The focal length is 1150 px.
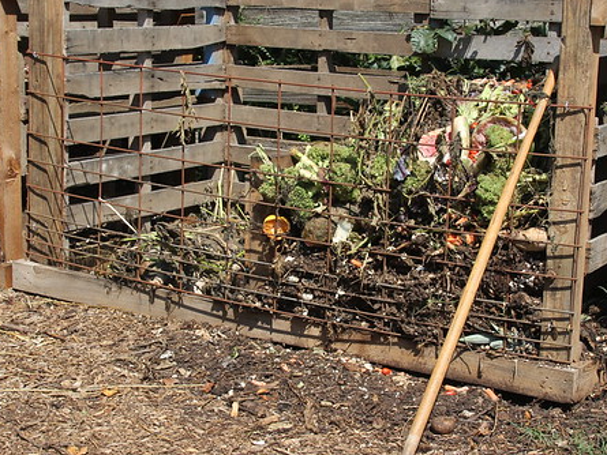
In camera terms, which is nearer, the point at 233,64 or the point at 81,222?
the point at 81,222

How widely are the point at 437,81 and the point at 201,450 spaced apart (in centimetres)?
240

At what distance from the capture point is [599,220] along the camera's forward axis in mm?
5777

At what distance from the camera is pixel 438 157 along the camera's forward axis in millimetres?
5265

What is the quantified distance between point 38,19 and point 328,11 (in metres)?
1.80

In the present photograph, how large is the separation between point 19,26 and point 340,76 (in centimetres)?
303

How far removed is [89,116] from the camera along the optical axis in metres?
7.41

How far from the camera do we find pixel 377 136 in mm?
5564

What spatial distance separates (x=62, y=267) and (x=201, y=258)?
0.96 metres

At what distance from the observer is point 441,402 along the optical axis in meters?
5.08

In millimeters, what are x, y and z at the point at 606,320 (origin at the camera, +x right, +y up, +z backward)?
(1432, -442, -5474)

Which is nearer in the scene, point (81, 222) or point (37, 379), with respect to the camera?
point (37, 379)

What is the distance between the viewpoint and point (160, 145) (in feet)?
25.9

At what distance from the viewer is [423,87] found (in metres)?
6.00

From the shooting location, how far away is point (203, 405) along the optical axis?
200 inches

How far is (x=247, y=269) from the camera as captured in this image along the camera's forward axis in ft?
19.2

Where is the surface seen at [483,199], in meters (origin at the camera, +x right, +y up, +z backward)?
(0.80, 0.12, -5.13)

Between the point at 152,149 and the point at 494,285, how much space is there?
327 cm

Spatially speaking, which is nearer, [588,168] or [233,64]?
[588,168]

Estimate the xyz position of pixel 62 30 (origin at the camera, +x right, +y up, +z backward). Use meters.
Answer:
(-1.32, 1.08, -6.31)

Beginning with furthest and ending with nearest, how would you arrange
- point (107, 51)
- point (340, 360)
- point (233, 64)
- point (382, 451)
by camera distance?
point (233, 64)
point (107, 51)
point (340, 360)
point (382, 451)

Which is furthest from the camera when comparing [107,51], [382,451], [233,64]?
[233,64]

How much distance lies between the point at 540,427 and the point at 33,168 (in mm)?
3244
